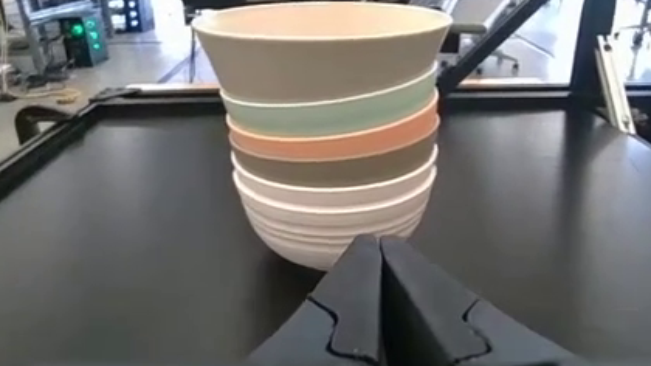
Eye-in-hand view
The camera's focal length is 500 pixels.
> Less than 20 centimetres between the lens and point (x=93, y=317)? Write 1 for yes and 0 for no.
0
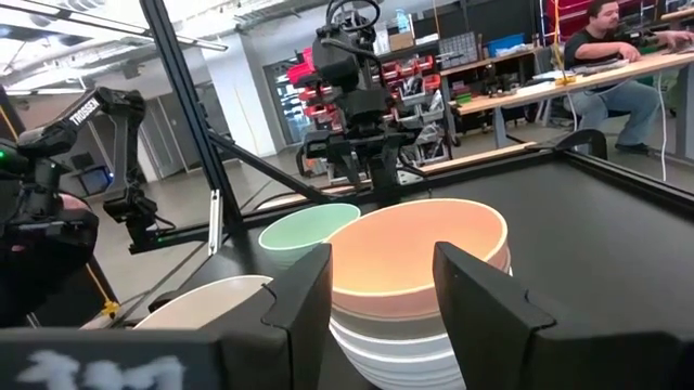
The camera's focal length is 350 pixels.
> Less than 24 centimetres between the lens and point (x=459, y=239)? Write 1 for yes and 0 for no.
0
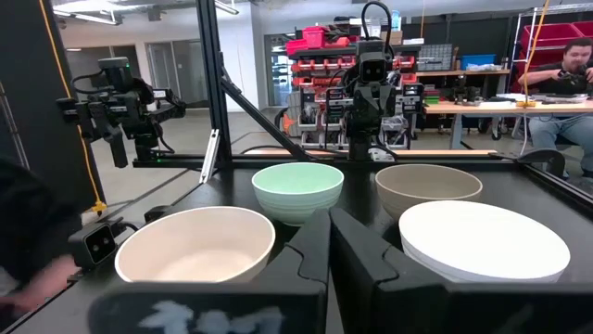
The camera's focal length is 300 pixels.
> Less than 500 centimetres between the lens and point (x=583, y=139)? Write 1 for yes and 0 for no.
1
